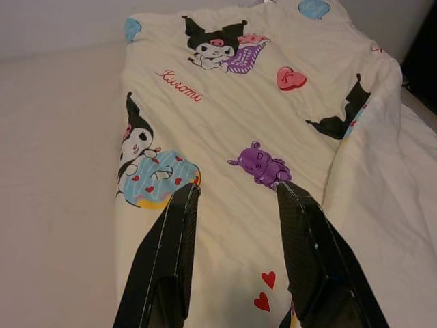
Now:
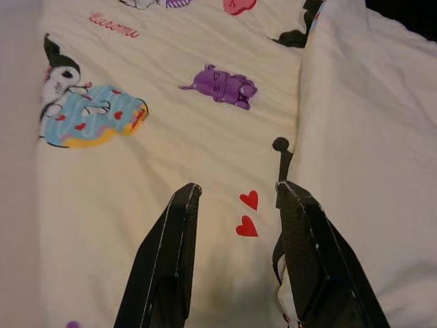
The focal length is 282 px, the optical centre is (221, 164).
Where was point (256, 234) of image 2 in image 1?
[268, 309]
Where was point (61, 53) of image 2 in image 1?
[139, 115]
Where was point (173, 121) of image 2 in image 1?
[219, 194]
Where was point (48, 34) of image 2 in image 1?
[130, 93]
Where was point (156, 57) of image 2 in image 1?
[212, 124]
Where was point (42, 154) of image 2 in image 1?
[120, 209]
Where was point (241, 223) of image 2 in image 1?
[258, 297]
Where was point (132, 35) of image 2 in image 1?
[195, 98]
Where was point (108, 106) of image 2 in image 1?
[171, 171]
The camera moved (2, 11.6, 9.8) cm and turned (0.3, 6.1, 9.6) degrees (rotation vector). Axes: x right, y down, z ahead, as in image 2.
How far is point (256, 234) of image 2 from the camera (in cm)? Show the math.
In image 1: (268, 309)
Lens distortion: small
Without the rotation = (268, 309) rotated by (-0.3, -6.1, -9.6) degrees = (261, 301)
Parallax in y = 301 − 234 = 67 px
Pixels from centre = 301 − 164 = 137 px
Depth = (focal length × move down − pixels from centre × move ahead) / parallax = (282 × 11.6 − 137 × 9.8) / 67 = (3271.2 − 1342.6) / 67 = 1928.6 / 67 = 28.8 cm
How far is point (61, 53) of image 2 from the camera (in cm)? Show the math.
In image 1: (139, 115)
Lens distortion: small
Without the rotation = (139, 115) rotated by (-0.3, -6.1, -9.6) degrees = (98, 132)
Parallax in y = 132 − 53 = 79 px
Pixels from centre = 132 − 164 = -32 px
Depth = (focal length × move down − pixels from centre × move ahead) / parallax = (282 × 11.6 − (-32) × 9.8) / 79 = (3271.2 − (-313.6)) / 79 = 3584.8 / 79 = 45.4 cm
